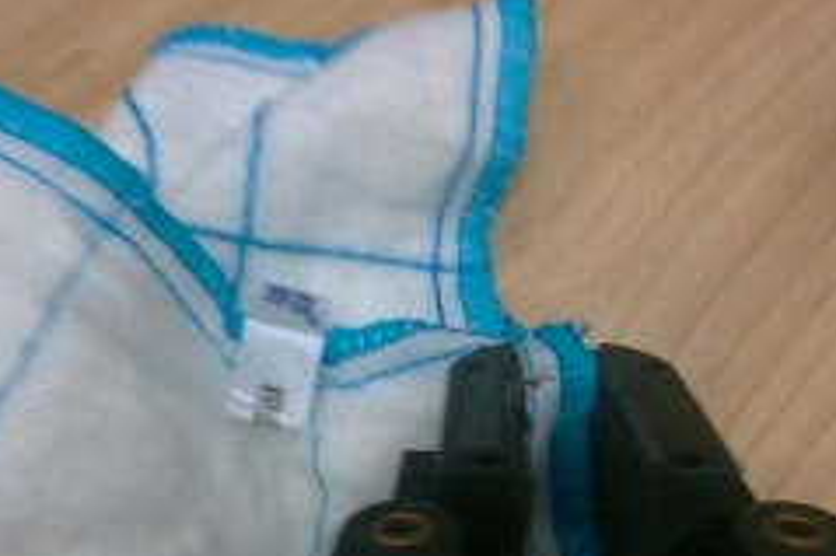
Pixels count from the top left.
If you measured straight from the small white tag seen at column 278, row 354 to the cloth seen at column 15, row 494 with a ruler, what would you get? Tell me briefly.
Answer: 5 cm
Does the small white tag measure less than 3.4 cm from side to side? (Y/N)
Answer: Y.
In this picture, how far from the camera is the small white tag? Answer in a sentence.
Answer: The depth is 14 cm.
Give me the range from the camera to the cloth. Tell me briefly.
Answer: Around 10 cm.
